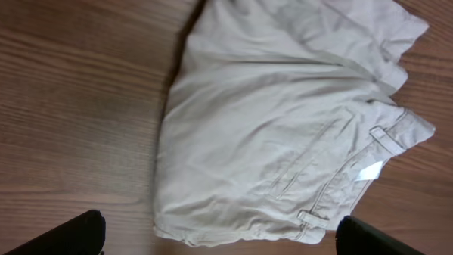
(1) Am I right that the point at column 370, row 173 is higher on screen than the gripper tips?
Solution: yes
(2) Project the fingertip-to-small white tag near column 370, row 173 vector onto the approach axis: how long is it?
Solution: approx. 219 millimetres
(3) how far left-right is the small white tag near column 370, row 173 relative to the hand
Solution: right 211 millimetres
